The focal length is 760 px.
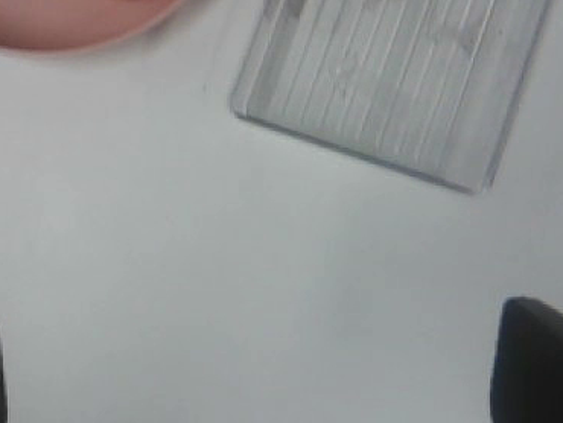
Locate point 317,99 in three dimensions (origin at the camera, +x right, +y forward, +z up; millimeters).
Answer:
(19, 405, 60)

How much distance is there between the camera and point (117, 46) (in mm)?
398

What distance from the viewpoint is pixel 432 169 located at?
40.7 centimetres

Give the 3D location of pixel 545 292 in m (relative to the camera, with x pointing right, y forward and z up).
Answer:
(0.136, 0.409, -0.042)

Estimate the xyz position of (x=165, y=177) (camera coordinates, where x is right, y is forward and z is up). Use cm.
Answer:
(-6.2, 39.9, 1.8)

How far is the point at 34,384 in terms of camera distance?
39.6cm

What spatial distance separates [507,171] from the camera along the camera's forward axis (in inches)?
16.08

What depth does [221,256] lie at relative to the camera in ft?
1.315

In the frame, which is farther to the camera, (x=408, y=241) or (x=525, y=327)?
(x=408, y=241)

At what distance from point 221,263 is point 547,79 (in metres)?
0.198

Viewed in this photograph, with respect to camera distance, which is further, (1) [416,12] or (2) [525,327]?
(1) [416,12]

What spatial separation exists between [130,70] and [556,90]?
8.90 inches

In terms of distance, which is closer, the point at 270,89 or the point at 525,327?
the point at 525,327

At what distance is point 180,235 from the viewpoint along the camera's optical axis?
0.400m

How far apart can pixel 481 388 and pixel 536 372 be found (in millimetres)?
314

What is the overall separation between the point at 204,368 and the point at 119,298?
5.7cm

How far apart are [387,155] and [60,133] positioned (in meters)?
0.174

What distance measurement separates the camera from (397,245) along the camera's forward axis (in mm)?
405

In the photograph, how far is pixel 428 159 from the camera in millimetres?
407

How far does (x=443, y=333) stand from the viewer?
40.7cm

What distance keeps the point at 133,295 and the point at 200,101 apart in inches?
4.28
